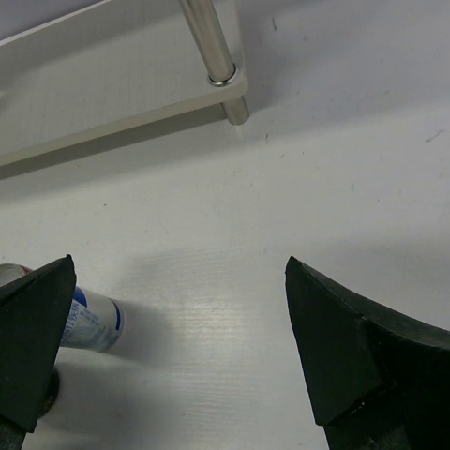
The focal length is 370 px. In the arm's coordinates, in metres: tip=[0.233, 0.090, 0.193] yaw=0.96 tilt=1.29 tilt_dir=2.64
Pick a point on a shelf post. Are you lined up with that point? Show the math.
Shelf post: at (207, 42)
Where the gripper would land, going straight down: (267, 324)
Gap right in the picture ≈ -0.014 m
Gap up in the picture ≈ 0.216 m
Picture right, in the arm's axes = (cos(yaw), sin(yaw)) = (cos(0.96), sin(0.96)) = (0.574, 0.819)
Picture up, in the arm's axes = (-sin(yaw), cos(yaw)) = (-0.819, 0.574)
Move = gap right × picture right + gap up × picture up = -0.014 × (0.574, 0.819) + 0.216 × (-0.819, 0.574) = (-0.185, 0.113) m
Goal = tip + move = (0.233, 0.090) + (-0.185, 0.113) = (0.048, 0.203) m
Length of the move = √((-0.185)² + 0.113²) = 0.217 m
Lined up (within 0.02 m)? 0.217 ≥ 0.02, so no
